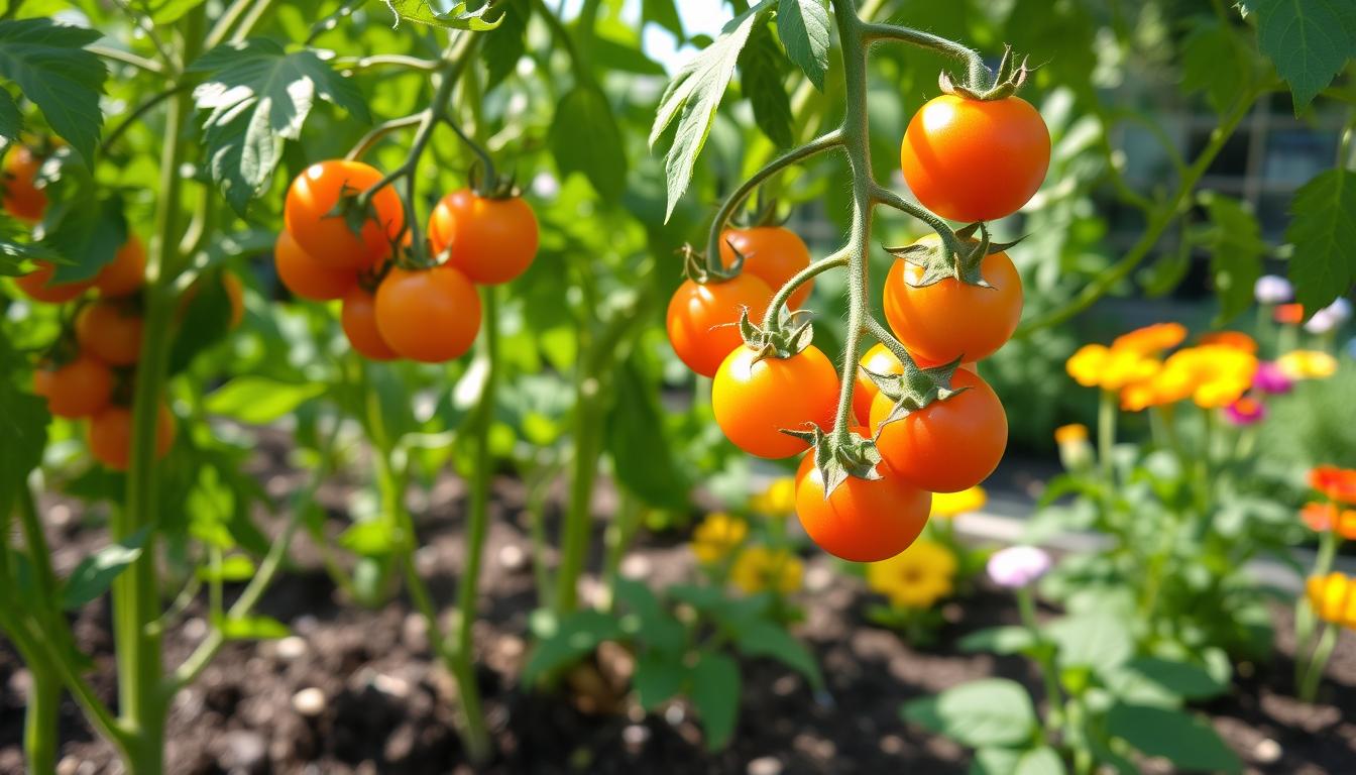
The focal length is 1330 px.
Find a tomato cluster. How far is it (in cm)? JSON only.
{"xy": [388, 259], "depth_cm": 37.0}
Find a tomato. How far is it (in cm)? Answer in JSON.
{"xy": [976, 156], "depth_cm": 28.5}
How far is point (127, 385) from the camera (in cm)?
49.0
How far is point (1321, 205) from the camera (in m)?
0.36
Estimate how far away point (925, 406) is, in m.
0.28
